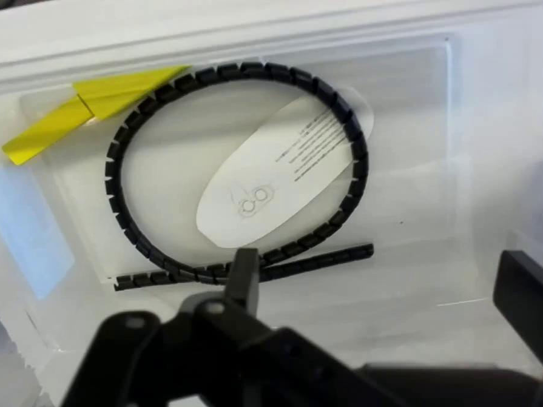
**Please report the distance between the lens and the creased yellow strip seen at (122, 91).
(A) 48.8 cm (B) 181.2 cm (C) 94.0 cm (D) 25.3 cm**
D

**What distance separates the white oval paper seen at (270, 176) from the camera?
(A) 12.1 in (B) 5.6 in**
A

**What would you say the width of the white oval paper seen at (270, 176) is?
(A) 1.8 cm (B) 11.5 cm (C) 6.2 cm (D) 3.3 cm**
C

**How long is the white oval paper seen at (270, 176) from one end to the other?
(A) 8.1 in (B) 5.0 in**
B

